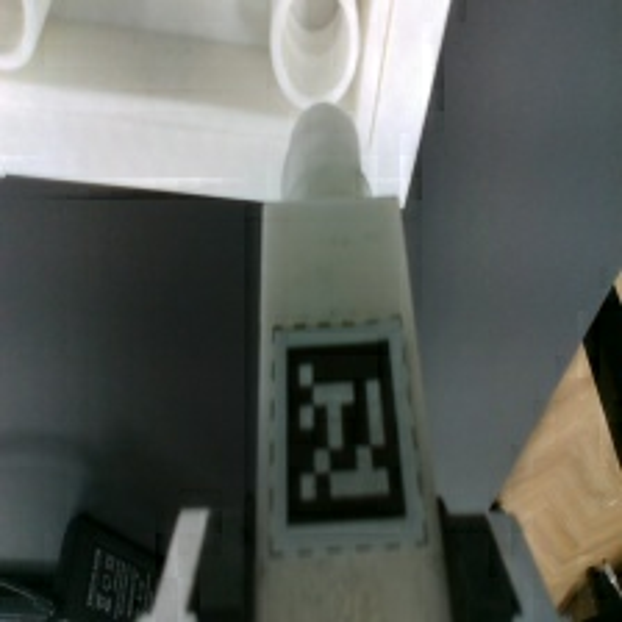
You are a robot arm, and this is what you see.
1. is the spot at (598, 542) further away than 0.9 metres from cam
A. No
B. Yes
B. Yes
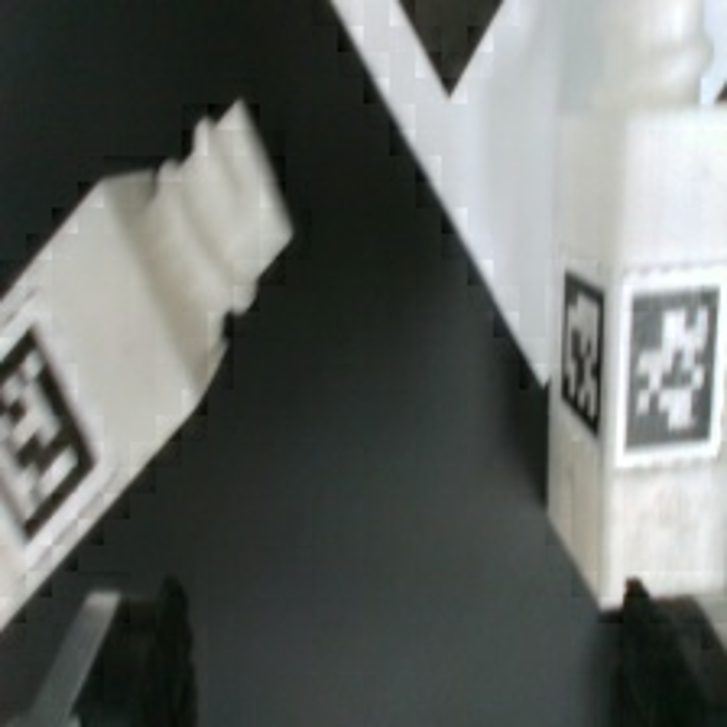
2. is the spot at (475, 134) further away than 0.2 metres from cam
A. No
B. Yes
A. No
